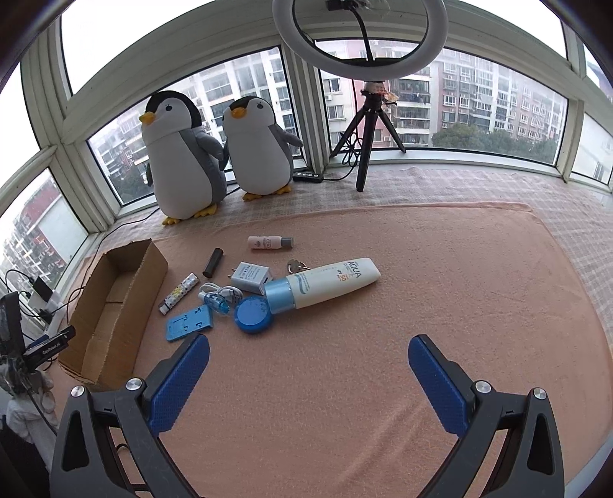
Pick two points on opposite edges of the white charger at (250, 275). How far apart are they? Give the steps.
Real span: about 3.7 cm
Edges: (247, 291), (253, 264)
Apparent span = sqrt((253 - 247)^2 + (291 - 264)^2) = 28 px
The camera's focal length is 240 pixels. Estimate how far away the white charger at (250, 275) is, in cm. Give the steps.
Depth = focal length * real span / apparent span = 240 * 3.7 / 28 = 31.7 cm
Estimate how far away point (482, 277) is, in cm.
26.7
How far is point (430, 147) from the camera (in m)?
0.51
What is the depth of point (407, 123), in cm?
46.9
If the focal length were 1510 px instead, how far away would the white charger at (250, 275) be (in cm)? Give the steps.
Depth = focal length * real span / apparent span = 1510 * 3.7 / 28 = 199.5 cm
